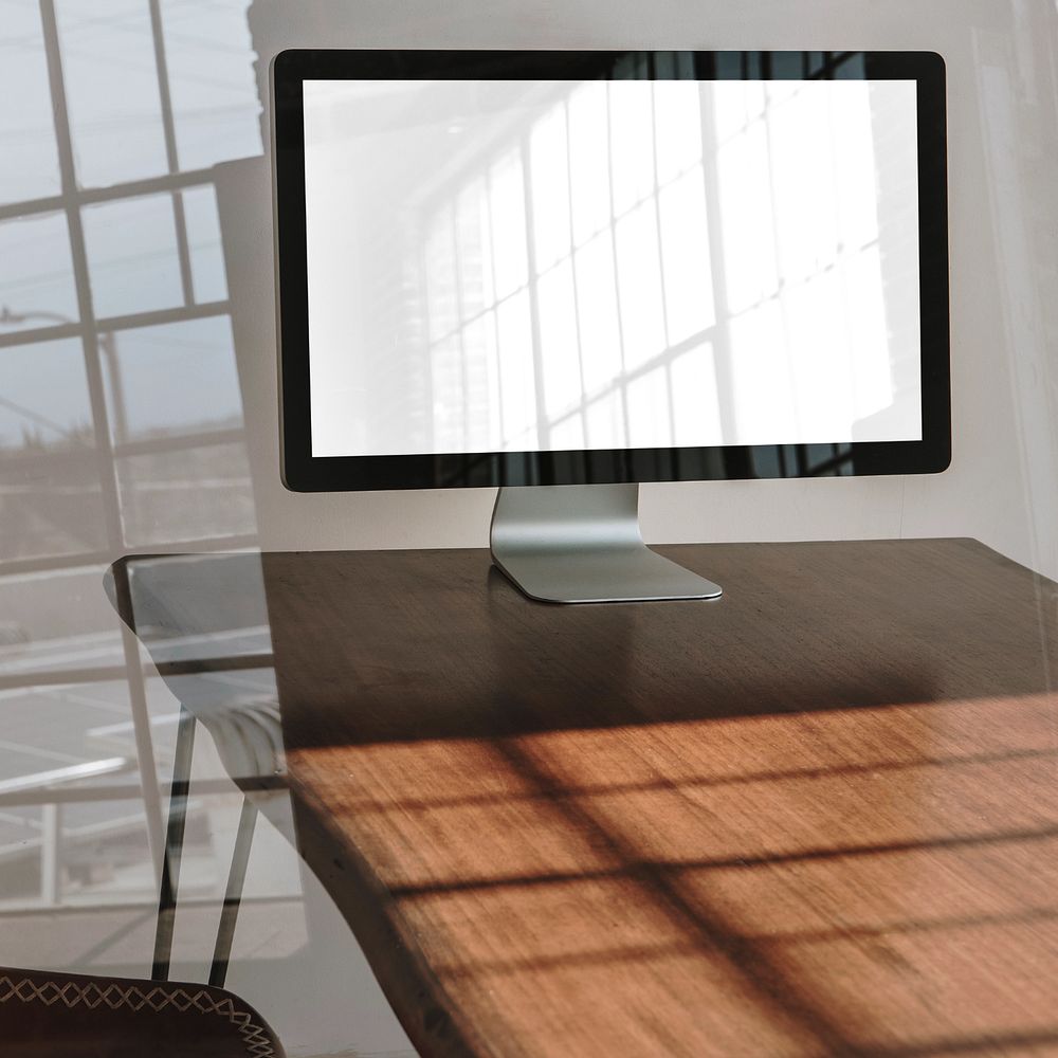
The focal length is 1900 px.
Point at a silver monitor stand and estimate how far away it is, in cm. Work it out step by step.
Location: (583, 546)
Endpoints: (492, 516), (718, 590)
Apparent size = √((718 - 492)² + (590 - 516)²) = 238 px
True size ≈ 23.5 cm
Depth = focal length × true size / apparent size = 1900 × 23.5 / 238 = 187.6 cm
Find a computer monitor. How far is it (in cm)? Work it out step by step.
Location: (605, 283)
Endpoints: (283, 298), (944, 272)
Apparent size = √((944 - 283)² + (298 - 272)²) = 662 px
True size ≈ 62.0 cm
Depth = focal length × true size / apparent size = 1900 × 62.0 / 662 = 177.9 cm
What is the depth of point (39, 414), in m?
1.981
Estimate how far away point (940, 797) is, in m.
1.329
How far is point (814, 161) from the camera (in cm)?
180.6
